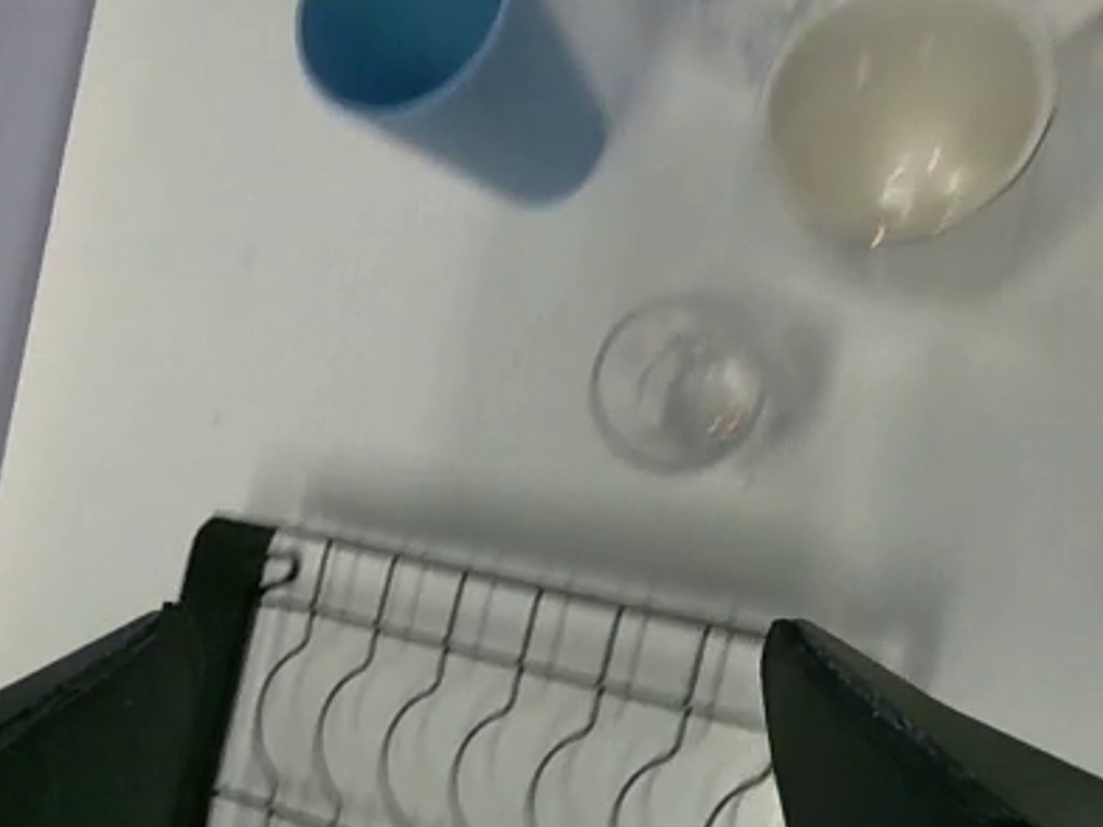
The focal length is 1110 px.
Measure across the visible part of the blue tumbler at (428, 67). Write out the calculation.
Physical size ~ 8.1 cm
Edges: (347, 112), (545, 4)
Apparent size = sqrt((545 - 347)**2 + (112 - 4)**2) = 226 px
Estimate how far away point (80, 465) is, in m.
0.591
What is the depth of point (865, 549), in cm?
42.3
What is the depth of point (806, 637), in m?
0.136
